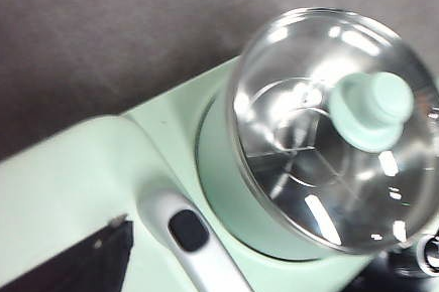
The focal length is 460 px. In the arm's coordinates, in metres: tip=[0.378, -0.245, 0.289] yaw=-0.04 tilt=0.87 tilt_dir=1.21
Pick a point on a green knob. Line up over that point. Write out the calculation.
Green knob: pixel (370, 110)
Where the gripper would land: (200, 283)
Error right in the image ≈ 0.075 m
Error up in the image ≈ 0.085 m
Image right, in the arm's axes = (cos(yaw), sin(yaw)) = (cos(-0.04), sin(-0.04)) = (0.999, -0.040)
Image up, in the arm's axes = (-sin(yaw), cos(yaw)) = (0.040, 0.999)
Move = error right × image right + error up × image up = 0.075 × (0.999, -0.040) + 0.085 × (0.040, 0.999) = (0.078, 0.082) m
New position = tip + move = (0.378, -0.245) + (0.078, 0.082) = (0.456, -0.163) m
Distance to move = √(0.078² + 0.082²) = 0.113 m
Lined up before moving (within 0.02 m)? 0.113 ≥ 0.02, so no
